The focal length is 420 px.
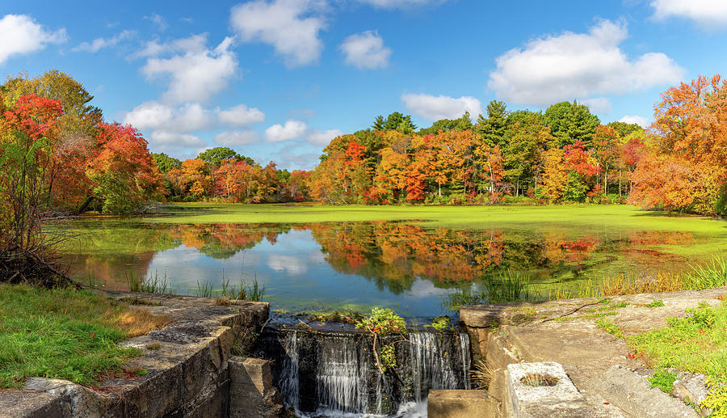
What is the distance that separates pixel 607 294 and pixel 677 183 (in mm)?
17926

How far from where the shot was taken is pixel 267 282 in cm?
887

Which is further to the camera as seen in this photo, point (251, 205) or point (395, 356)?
point (251, 205)

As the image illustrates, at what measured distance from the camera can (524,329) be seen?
5230mm

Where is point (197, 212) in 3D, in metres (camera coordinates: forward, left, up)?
(32.16, 12.85, -0.25)

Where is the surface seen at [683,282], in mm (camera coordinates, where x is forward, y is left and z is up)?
(7641, -5891, -1352)

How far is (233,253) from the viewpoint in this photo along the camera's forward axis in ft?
41.0

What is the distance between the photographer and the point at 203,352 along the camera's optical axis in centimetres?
430

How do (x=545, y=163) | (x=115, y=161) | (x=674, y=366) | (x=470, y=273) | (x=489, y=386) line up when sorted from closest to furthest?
1. (x=674, y=366)
2. (x=489, y=386)
3. (x=470, y=273)
4. (x=115, y=161)
5. (x=545, y=163)

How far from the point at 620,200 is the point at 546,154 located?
8.81 metres

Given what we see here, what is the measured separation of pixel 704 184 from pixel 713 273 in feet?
55.4

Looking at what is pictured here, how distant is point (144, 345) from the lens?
4.11 metres

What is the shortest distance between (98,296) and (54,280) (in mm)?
1134

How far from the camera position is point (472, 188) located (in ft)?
148

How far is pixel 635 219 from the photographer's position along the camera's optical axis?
73.8ft

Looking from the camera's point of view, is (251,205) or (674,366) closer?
(674,366)

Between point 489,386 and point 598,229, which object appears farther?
point 598,229

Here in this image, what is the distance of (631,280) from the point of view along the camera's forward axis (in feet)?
26.6

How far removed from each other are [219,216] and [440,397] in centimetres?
2524

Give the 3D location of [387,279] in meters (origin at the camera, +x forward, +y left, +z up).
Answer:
(9.05, -0.52, -1.53)

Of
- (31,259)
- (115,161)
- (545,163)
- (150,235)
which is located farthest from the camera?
(545,163)

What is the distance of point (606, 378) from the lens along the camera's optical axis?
11.5 feet

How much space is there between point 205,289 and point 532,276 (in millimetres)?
6674
